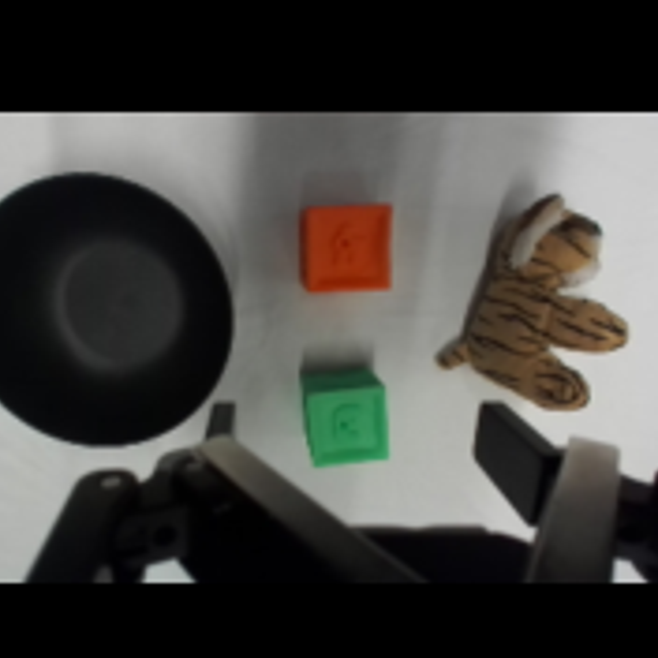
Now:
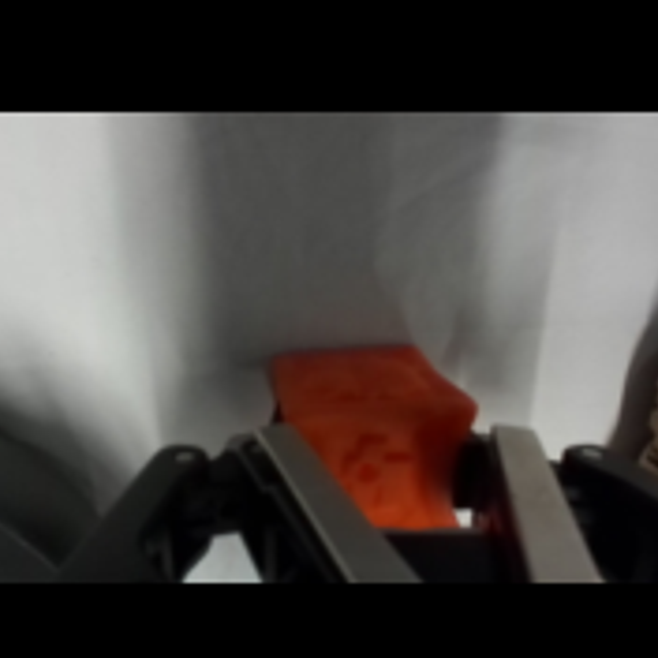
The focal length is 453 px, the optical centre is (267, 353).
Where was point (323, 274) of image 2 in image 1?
[339, 168]
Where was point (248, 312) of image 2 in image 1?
[300, 183]
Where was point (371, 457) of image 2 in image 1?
[354, 228]
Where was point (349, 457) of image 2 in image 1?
[345, 227]
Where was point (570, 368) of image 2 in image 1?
[458, 235]
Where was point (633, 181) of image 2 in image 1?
[490, 140]
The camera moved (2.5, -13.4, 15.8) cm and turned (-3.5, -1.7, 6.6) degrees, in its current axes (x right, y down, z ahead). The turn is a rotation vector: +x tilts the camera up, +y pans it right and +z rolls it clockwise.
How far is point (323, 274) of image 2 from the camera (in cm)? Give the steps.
Same point in image 1: (339, 168)
Lens distortion: small
Corrected for the turn = (339, 168) rotated by (3.5, 1.7, -6.6) degrees = (331, 126)
Shift in y = 126 - 274 = -148 px
Pixels from centre = 126 - 353 = -227 px
Depth = (focal length * move down - pixels from centre * move ahead) / shift = (453 * (-13.4) - (-227) * 15.8) / (-148) = (-6070.2 - (-3586.6)) / (-148) = -2483.6 / (-148) = 16.8 cm
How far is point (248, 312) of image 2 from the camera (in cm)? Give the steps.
Same point in image 1: (300, 183)
Lens distortion: small
Corrected for the turn = (300, 183) rotated by (3.5, 1.7, -6.6) degrees = (293, 147)
Shift in y = 147 - 312 = -165 px
Pixels from centre = 147 - 353 = -206 px
Depth = (focal length * move down - pixels from centre * move ahead) / shift = (453 * (-13.4) - (-206) * 15.8) / (-165) = (-6070.2 - (-3254.8)) / (-165) = -2815.4 / (-165) = 17.1 cm
